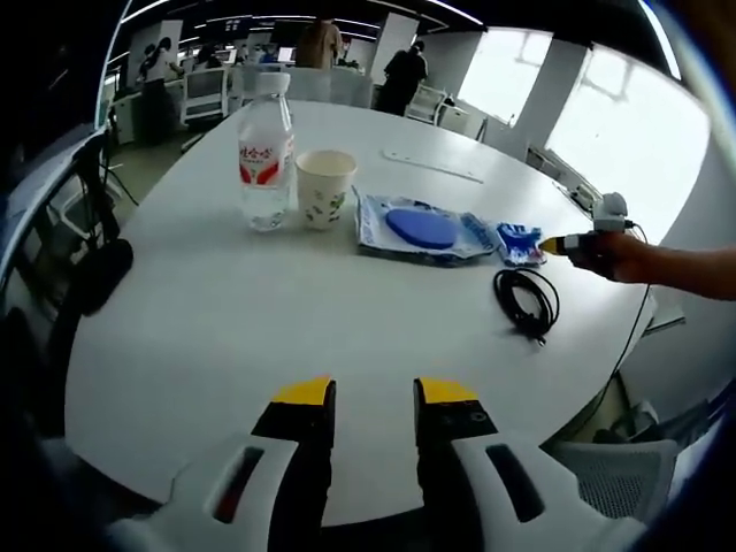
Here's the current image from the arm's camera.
Is the point at [475, 196] nearer to the camera than the point at [319, 258], or the other way round? Reply in plain English. The point at [319, 258] sits closer.
distance from camera to the point at [337, 309]? Reply in plain English. I'd estimate 21.7 centimetres.
Distance, the point at [424, 147] to the point at [319, 258]? Reply in plain English. My estimate is 56.0 centimetres.
Need depth of the point at [574, 338] from the camera. Reply in plain English. 27.5 centimetres or so.
The point at [424, 147] or the point at [389, 452]: which one is nearer the camera? Reply in plain English. It looks like the point at [389, 452] is nearer.
Give the depth of the point at [179, 189] relative to the camera. Reply in plain English. That's 26.9 centimetres.
